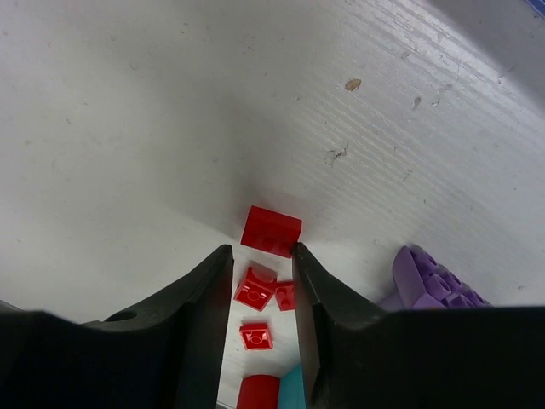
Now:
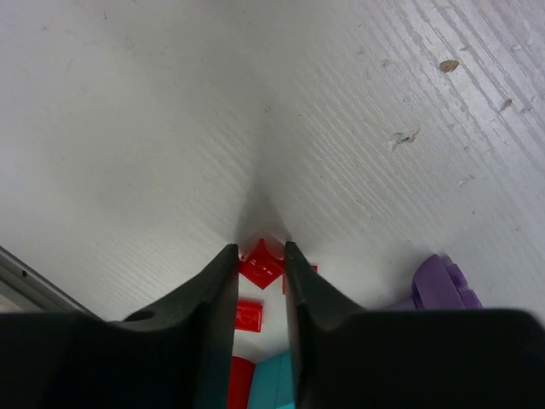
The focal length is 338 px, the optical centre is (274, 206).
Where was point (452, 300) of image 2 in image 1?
[419, 287]
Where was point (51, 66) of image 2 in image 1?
[39, 169]
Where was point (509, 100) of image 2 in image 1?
[418, 99]
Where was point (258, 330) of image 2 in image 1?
[270, 347]
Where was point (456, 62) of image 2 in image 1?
[358, 80]
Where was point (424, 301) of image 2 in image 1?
[401, 292]
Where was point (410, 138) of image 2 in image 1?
[343, 152]
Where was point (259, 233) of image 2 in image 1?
[246, 263]
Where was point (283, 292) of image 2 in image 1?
[280, 309]
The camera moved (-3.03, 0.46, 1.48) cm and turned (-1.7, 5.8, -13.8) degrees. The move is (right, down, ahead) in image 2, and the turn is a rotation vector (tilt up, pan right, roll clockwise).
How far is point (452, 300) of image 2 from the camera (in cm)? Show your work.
Same point in image 1: (419, 287)
Lens distortion: small
Without the rotation = (419, 287) rotated by (1.7, -5.8, 13.8) degrees = (358, 301)
Disparity in x = 358 - 452 = -94 px
Pixels from centre = 358 - 274 = 84 px
Depth = (focal length × move right - pixels from centre × move ahead) / disparity = (338 × (-3.03) - 84 × 1.48) / (-94) = (-1024.14 - 124.32) / (-94) = -1148.46 / (-94) = 12.2 cm
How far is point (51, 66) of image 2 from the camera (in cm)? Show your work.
Same point in image 1: (39, 169)
Lens distortion: small
Without the rotation = (39, 169) rotated by (1.7, -5.8, 13.8) degrees = (2, 91)
Disparity in x = 2 - 51 = -49 px
Pixels from centre = 2 - 274 = -272 px
Depth = (focal length × move right - pixels from centre × move ahead) / disparity = (338 × (-3.03) - (-272) × 1.48) / (-49) = (-1024.14 - (-402.56)) / (-49) = -621.58 / (-49) = 12.7 cm
